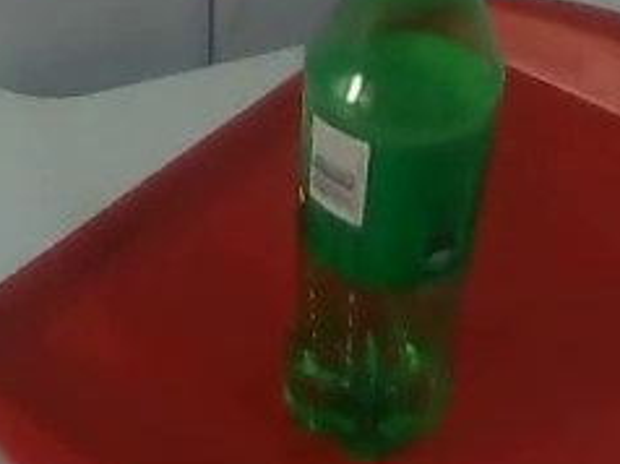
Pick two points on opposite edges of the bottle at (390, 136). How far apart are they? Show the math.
Physical size ≈ 5.7 cm
Opposite edges: (302, 131), (490, 142)
Size in pixels = √((490 - 302)² + (142 - 131)²) = 188 px
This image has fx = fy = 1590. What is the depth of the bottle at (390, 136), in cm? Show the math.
Depth = focal length × physical size / size in pixels = 1590 × 5.7 / 188 = 48.2 cm
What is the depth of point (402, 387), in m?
0.576
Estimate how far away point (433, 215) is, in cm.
50.4
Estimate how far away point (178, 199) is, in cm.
70.2
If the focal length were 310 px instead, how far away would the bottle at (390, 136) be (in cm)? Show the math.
Depth = focal length × physical size / size in pixels = 310 × 5.7 / 188 = 9.4 cm
